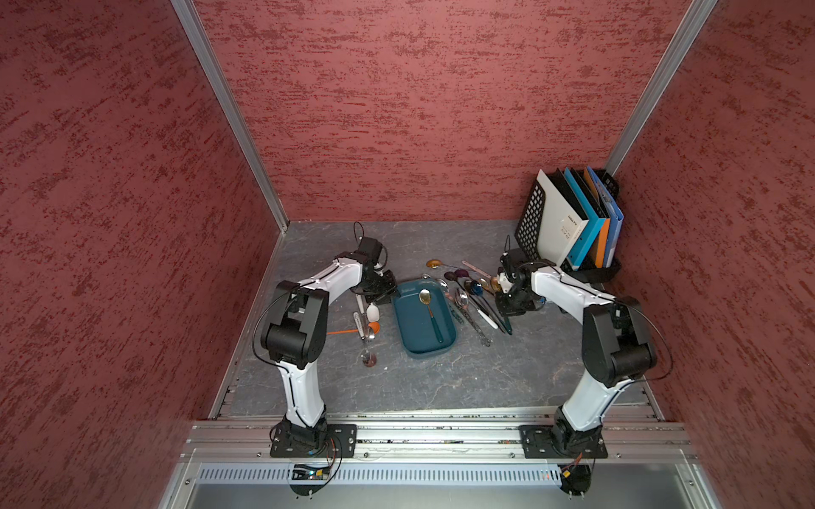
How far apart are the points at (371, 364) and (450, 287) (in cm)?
35.7
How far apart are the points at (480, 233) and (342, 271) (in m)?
0.708
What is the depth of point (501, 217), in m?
1.251
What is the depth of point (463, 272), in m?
1.075
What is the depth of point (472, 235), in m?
1.199
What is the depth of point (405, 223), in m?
1.235
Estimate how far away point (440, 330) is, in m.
0.942
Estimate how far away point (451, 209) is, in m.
1.215
